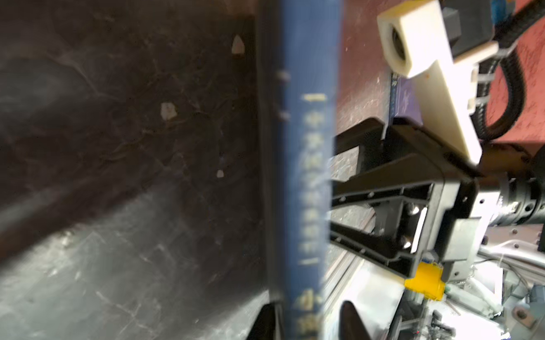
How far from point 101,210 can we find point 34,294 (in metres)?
0.030

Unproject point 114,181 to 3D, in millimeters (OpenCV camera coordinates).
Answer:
(-59, 4, 116)

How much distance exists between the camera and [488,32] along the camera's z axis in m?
0.123

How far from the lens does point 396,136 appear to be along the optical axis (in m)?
0.179

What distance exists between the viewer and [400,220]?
0.150 metres

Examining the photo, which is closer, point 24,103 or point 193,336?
point 24,103

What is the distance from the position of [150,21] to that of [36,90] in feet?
0.141

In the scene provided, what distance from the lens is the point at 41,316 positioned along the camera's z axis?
10.9 cm

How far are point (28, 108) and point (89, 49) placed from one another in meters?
0.024

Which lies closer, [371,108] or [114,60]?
[114,60]

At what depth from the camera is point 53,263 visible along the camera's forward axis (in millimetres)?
107

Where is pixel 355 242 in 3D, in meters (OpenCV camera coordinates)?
(0.050, 0.040, 0.159)

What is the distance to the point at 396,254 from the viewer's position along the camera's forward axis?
15.2 centimetres

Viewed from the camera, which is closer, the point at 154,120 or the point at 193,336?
the point at 154,120

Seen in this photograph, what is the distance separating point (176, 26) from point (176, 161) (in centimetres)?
5.4

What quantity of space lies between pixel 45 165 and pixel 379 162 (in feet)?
0.595

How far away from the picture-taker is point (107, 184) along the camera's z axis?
0.114m

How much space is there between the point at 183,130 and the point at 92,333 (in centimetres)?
8.5

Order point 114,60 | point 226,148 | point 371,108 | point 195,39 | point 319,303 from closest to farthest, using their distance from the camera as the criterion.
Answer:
point 319,303
point 114,60
point 195,39
point 226,148
point 371,108

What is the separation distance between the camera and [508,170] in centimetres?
15.8

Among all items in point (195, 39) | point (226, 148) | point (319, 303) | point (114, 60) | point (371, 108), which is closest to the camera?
point (319, 303)

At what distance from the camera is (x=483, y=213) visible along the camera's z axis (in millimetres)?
129

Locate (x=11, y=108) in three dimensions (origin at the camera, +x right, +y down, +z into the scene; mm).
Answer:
(-73, -17, 89)
